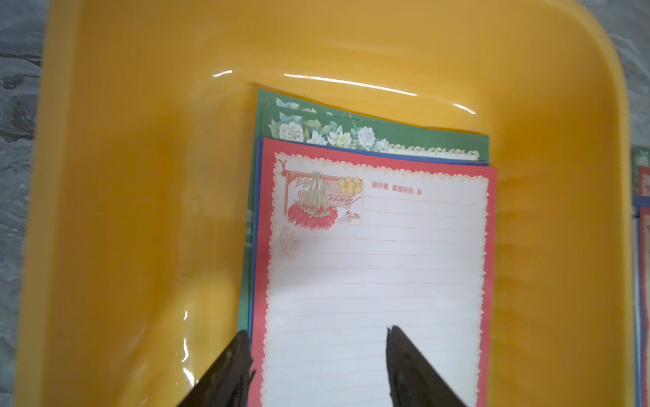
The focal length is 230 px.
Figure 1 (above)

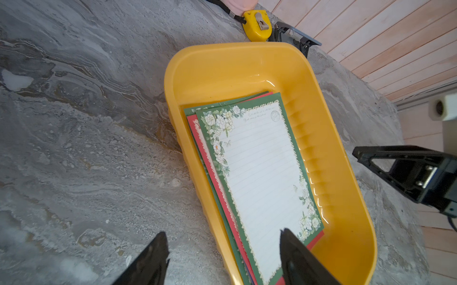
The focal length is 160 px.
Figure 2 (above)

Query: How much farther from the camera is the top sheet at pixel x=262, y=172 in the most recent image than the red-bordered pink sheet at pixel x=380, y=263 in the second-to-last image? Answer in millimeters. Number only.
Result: 84
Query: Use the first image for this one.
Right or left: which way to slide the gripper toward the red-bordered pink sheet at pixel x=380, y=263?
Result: right
